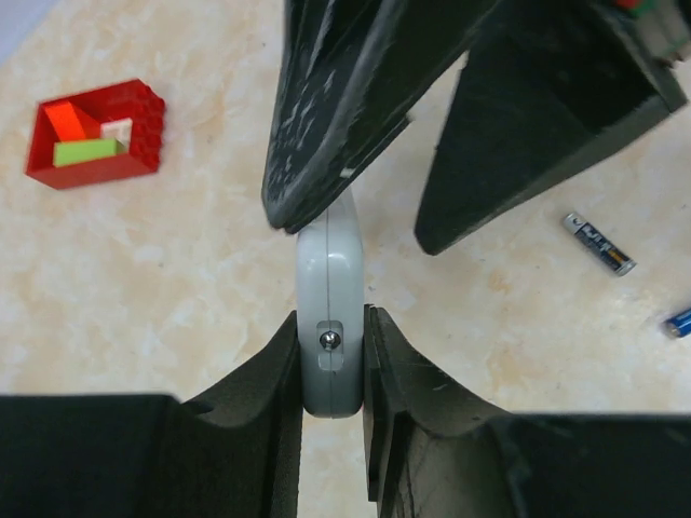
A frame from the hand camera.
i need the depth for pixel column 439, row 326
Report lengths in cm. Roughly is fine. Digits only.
27

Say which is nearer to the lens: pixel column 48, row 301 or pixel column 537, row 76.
pixel column 537, row 76

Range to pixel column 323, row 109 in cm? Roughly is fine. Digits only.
11

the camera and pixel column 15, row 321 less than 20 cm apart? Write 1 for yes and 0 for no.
0

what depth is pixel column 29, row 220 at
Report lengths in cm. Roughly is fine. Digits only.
38

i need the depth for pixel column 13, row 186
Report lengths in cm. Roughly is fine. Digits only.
40

